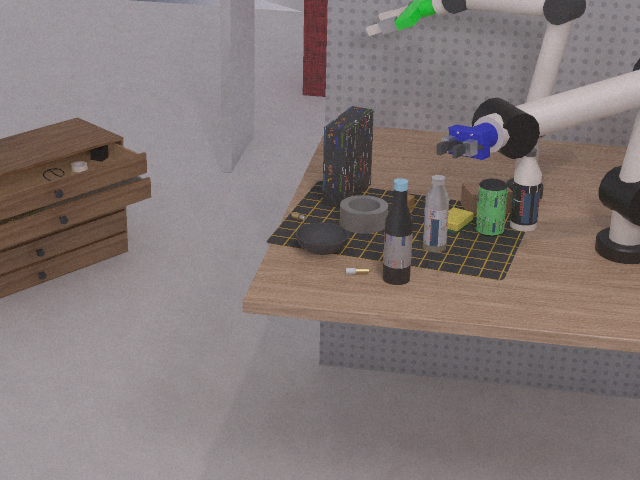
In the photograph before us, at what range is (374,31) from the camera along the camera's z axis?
3.46 m

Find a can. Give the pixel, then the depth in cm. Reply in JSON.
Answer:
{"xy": [491, 207], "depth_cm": 311.7}

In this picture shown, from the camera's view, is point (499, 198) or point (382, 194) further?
point (382, 194)

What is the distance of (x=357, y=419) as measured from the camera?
12.742ft

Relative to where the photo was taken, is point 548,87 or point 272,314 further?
point 548,87

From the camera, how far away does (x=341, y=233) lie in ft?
10.13

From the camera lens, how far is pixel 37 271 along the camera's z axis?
456.6cm

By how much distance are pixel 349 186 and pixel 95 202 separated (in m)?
1.43

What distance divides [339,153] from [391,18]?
0.42m

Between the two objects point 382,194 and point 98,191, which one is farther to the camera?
point 98,191

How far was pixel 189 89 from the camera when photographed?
646.1 centimetres

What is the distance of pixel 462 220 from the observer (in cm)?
317.1

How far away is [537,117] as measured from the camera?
2.89 m

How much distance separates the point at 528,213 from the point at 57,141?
202.3 centimetres

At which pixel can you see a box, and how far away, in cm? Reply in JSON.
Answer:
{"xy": [347, 155], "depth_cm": 322.5}

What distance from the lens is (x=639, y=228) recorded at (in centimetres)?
302.9

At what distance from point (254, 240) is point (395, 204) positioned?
2137 mm

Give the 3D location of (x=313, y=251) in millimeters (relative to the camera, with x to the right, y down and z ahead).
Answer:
(-15, 26, 3018)

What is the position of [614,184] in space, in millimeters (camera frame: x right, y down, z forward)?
(657, -124, 3015)
